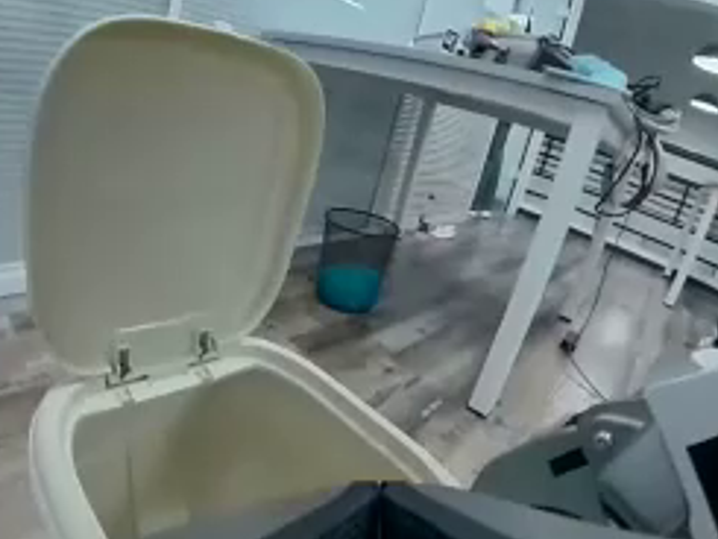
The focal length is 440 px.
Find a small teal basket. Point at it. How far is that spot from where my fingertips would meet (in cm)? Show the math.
Where the fingertips would meet: pixel (409, 483), depth ~ 11.0 cm
Small teal basket: pixel (356, 262), depth ~ 125.7 cm
Forward = object depth - fingertip depth = 125.7 - 11.0 = 114.7 cm
Right of the fingertips ~ -7.2 cm
Down from the fingertips ~ -10.4 cm
Distance = sqrt(forward**2 + right**2 + down**2) = sqrt(114.7**2 + (-7.2)**2 + (-10.4)**2) = 115.4 cm
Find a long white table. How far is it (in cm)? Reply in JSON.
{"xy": [452, 74], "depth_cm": 89.3}
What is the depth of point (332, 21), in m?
1.360
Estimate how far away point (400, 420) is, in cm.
89.5
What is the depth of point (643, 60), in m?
4.263
